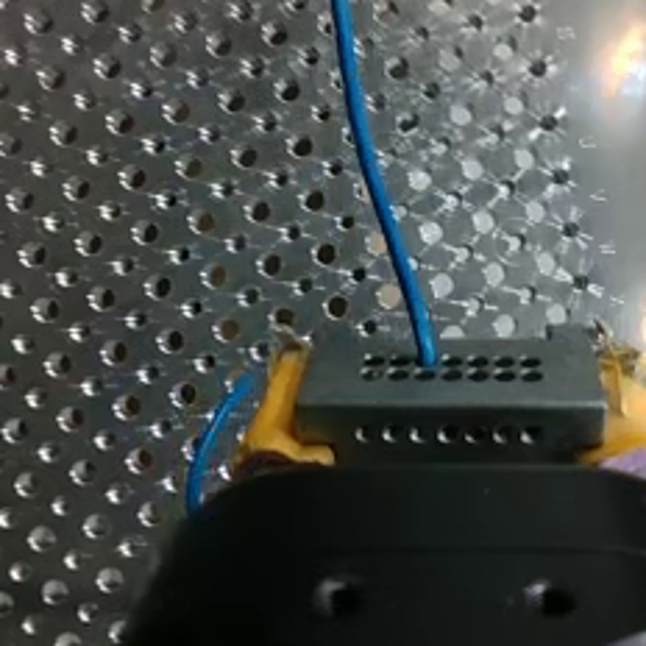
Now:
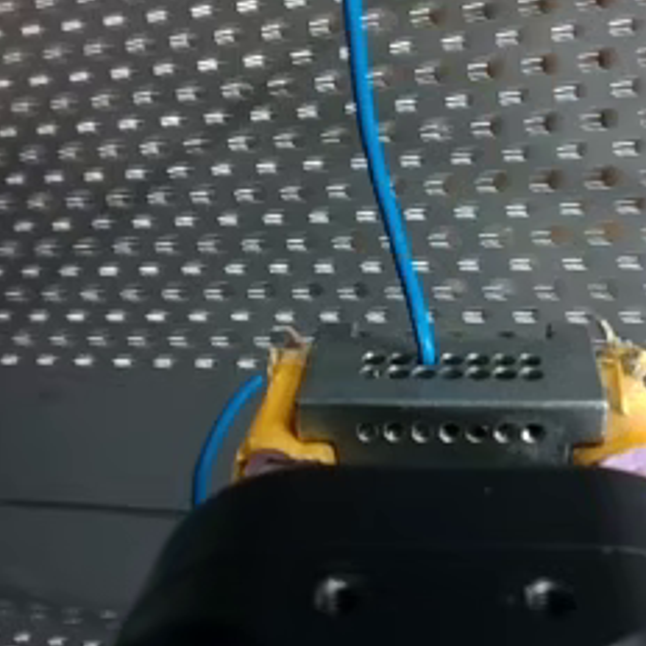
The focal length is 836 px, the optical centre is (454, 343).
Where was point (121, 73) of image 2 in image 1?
out of view
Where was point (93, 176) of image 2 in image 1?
out of view
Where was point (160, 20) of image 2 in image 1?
out of view
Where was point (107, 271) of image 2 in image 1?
out of view
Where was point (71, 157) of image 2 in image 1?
out of view
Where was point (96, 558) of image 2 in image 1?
out of view
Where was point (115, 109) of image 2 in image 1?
out of view
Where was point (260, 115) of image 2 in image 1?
out of view
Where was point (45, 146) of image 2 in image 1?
out of view
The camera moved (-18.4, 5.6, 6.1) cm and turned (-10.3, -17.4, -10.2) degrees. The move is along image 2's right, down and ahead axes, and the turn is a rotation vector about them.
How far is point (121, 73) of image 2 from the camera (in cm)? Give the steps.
Same point in image 1: out of view, so can't triangulate
Estimated depth: about 36.3 cm
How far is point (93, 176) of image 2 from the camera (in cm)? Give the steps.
Same point in image 1: out of view, so can't triangulate
Estimated depth: about 37.5 cm
